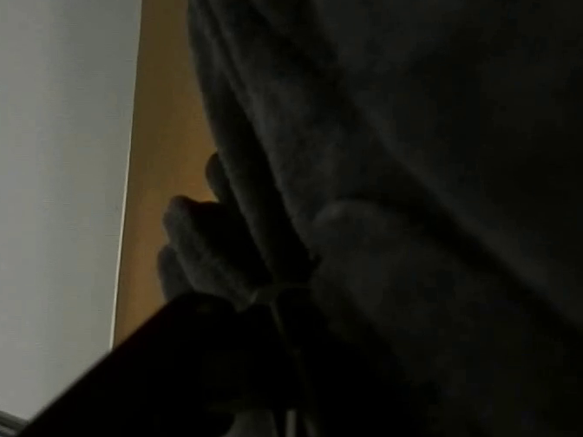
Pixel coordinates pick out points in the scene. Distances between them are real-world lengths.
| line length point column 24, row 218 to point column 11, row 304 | 19 centimetres. |
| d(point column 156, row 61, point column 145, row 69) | 3 centimetres. |
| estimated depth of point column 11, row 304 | 130 centimetres. |
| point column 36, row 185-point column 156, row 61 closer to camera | Point column 156, row 61. |
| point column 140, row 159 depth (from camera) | 108 centimetres. |
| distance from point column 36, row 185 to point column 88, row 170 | 13 centimetres. |
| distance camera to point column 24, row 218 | 127 centimetres. |
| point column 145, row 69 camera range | 106 centimetres. |
